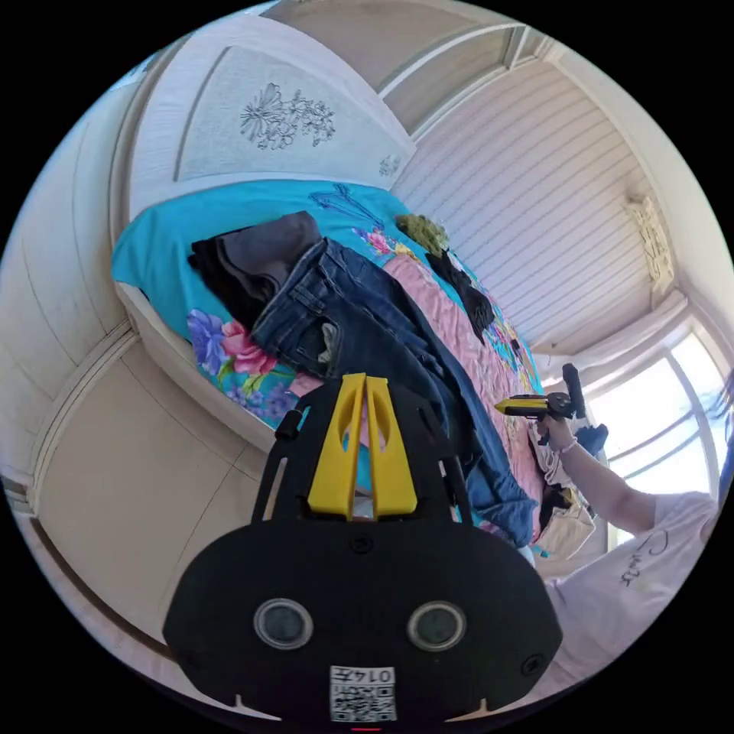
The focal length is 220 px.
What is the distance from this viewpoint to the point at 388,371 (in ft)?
1.357

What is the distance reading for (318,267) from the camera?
42.8 cm

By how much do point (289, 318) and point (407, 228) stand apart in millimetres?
1193

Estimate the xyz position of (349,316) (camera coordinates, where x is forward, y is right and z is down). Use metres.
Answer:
(0.421, -0.040, -0.116)

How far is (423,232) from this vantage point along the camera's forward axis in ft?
4.090

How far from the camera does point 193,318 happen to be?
0.294 m

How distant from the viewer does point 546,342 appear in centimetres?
216.8

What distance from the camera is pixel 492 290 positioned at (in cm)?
205.2

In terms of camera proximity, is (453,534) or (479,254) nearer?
(453,534)

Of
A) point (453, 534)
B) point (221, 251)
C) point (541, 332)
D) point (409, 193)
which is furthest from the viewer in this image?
point (541, 332)

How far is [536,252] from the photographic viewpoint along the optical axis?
1.578 meters

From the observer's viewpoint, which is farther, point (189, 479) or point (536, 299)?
point (536, 299)

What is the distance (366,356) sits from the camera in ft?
1.335

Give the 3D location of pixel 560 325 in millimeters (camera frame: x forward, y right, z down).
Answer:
(1947, 2298, -597)

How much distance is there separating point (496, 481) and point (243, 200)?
1.159m

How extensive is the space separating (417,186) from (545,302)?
6.046 ft

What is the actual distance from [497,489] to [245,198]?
120.1 centimetres

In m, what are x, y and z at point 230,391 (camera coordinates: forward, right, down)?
(0.334, -0.246, 0.029)

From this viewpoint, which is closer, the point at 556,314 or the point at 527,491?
the point at 527,491

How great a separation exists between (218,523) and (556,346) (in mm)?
3477

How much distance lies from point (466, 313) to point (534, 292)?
5.238 feet

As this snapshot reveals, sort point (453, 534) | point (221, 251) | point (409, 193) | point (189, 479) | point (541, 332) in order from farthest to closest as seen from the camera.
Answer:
1. point (541, 332)
2. point (409, 193)
3. point (189, 479)
4. point (221, 251)
5. point (453, 534)

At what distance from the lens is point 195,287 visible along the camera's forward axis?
303 mm
